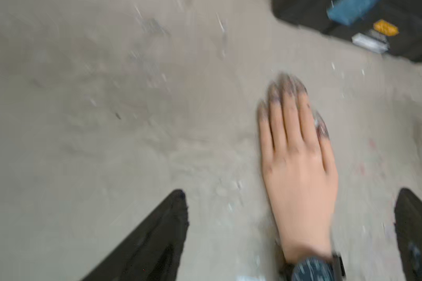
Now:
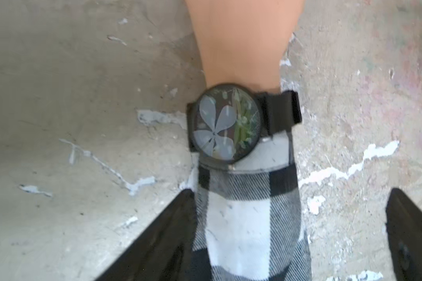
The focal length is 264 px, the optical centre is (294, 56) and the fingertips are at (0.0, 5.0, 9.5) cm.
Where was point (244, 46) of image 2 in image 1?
[312, 225]
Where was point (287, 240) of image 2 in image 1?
out of view
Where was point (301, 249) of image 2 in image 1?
out of view
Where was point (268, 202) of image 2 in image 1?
out of view
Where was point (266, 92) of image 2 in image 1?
[327, 258]
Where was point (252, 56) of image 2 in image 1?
[314, 232]
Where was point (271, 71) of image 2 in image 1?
[325, 242]
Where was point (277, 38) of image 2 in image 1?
[326, 218]
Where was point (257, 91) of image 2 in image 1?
[326, 259]
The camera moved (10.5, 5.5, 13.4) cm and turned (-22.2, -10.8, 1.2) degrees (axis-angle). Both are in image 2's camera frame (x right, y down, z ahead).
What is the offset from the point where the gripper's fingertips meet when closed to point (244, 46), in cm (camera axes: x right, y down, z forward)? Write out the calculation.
In image 1: (312, 225)
Lens distortion: small
With the camera's turn undone = (312, 225) rotated by (22.2, 10.8, -1.2) degrees = (360, 106)
Shift in x = 360 - 244 = 116 px
Pixels from centre = 360 - 294 = 66 px
Depth = (focal length * move right - pixels from centre * move ahead) / shift = (264 * 10.5 - 66 * 13.4) / 116 = (2772 - 884.4) / 116 = 1887.6 / 116 = 16.3 cm
Right of the camera = (x - centre x) * depth / focal length = (244 - 294) * 16.3 / 264 = -3.1 cm
Down from the camera = (y - centre y) * depth / focal length = (46 - 56) * 16.3 / 264 = -0.6 cm
From the fingertips = (right, down, depth) - fingertips = (-3.1, -0.6, 16.3) - (0.0, 5.0, 9.5) = (-3.1, -5.6, 6.8) cm
Between the fingers? no
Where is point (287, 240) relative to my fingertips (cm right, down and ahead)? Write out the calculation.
In image 1: out of view, so can't triangulate
Depth ≈ 15.3 cm
Right of the camera ≈ -0.4 cm
Down from the camera ≈ 10.0 cm
From the fingertips = (right, down, depth) - fingertips = (-0.4, 10.0, 15.3) - (0.0, 5.0, 9.5) = (-0.4, 5.0, 5.8) cm
Between the fingers? no
